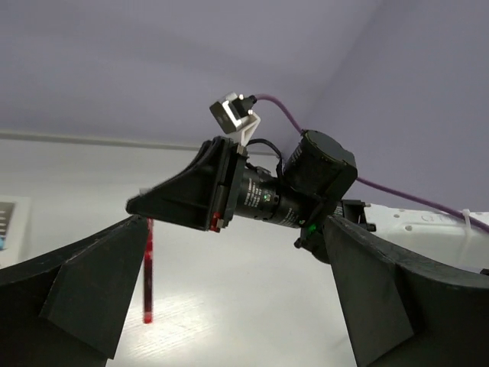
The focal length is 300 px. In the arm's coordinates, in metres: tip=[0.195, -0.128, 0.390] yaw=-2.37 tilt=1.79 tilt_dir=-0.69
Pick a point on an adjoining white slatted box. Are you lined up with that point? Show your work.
Adjoining white slatted box: at (14, 206)
Going straight down, the gripper lands: below the picture
Offset right in the picture ≈ -0.215 m
Offset up in the picture ≈ 0.209 m
Picture right, in the arm's axes = (cos(yaw), sin(yaw)) = (cos(-2.37), sin(-2.37)) = (-0.717, -0.697)
Picture up, in the arm's axes = (-sin(yaw), cos(yaw)) = (0.697, -0.717)
Move = offset right · picture right + offset up · picture up = -0.215 · (-0.717, -0.697) + 0.209 · (0.697, -0.717) = (0.300, 0.000) m
Target = tip + move = (0.195, -0.128) + (0.300, 0.000) = (0.495, -0.128) m
Distance to move = √(0.300² + 0.000²) = 0.300 m
Lined up (within 0.02 m)? 0.300 ≥ 0.02, so no
